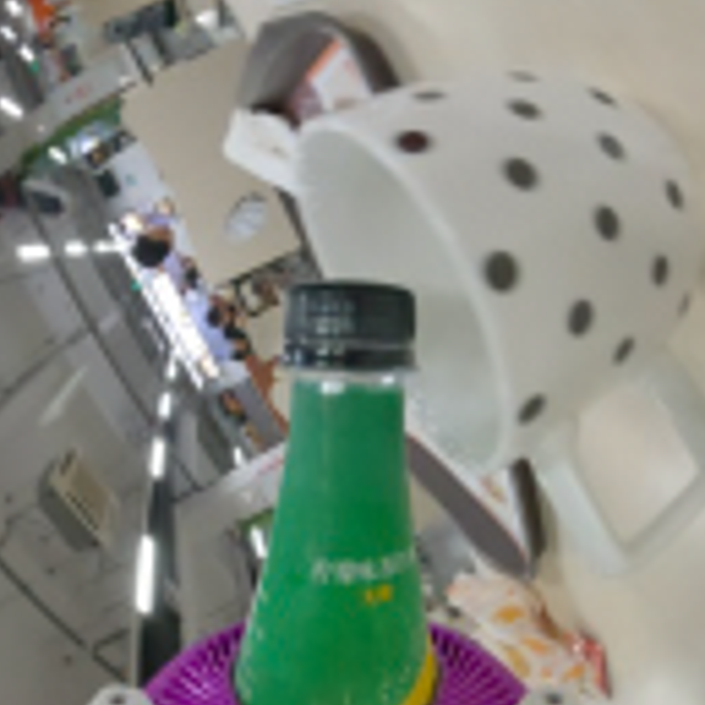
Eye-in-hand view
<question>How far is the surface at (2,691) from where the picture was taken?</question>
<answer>About 2159 mm from the camera.</answer>
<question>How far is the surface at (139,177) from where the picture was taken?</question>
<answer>About 6569 mm from the camera.</answer>
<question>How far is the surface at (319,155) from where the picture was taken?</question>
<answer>About 110 mm from the camera.</answer>
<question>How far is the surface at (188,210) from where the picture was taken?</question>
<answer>About 607 mm from the camera.</answer>
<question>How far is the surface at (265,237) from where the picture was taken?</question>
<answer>About 610 mm from the camera.</answer>
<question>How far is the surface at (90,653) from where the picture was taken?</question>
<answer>About 3365 mm from the camera.</answer>
